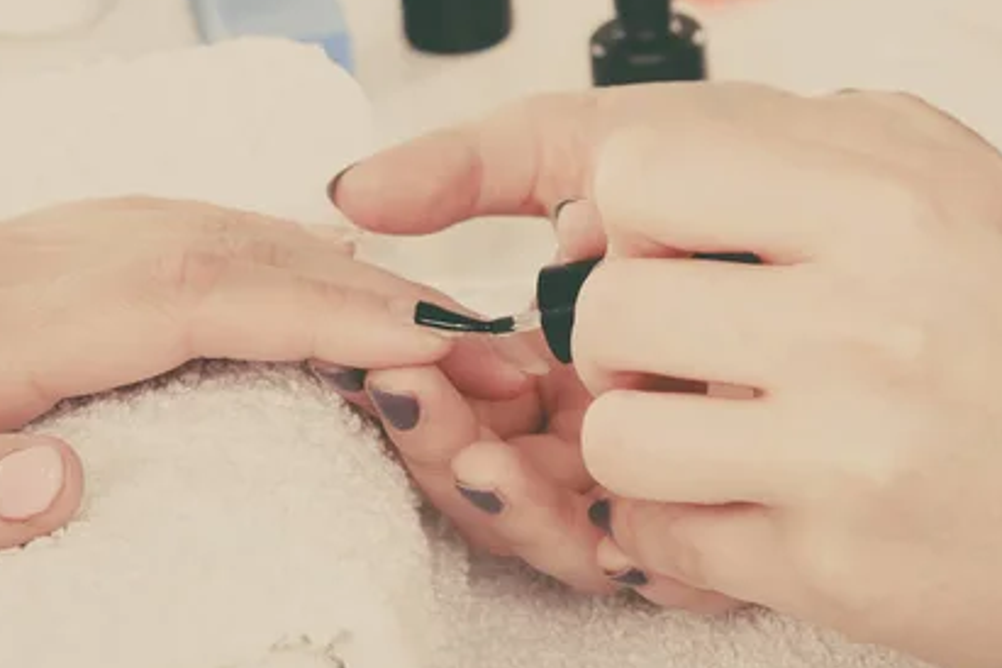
Is the small glass bottle at pixel <647, 32> farther from the camera than the nail polish brush, or is it the other way around?
A. the small glass bottle B. the nail polish brush
A

If you measured the nail polish brush with a tape, what would you get along its longest side?
A. 0.034 meters B. 0.065 meters
B

How wide is the nail polish brush where the fingers would close on it, in metres?
0.016 meters

